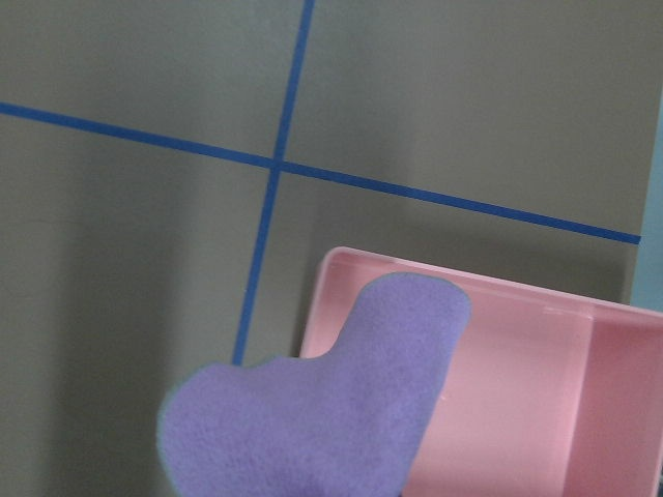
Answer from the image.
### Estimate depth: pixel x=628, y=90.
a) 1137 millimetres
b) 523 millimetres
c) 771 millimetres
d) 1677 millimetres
b)

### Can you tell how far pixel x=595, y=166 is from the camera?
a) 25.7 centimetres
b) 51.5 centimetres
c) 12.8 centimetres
b)

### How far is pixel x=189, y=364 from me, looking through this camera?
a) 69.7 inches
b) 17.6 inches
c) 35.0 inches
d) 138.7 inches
b)

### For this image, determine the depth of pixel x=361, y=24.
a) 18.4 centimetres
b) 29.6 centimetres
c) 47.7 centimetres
c)

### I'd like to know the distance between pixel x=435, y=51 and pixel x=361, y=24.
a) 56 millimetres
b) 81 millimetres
b)

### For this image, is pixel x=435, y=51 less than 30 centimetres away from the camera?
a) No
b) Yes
a)

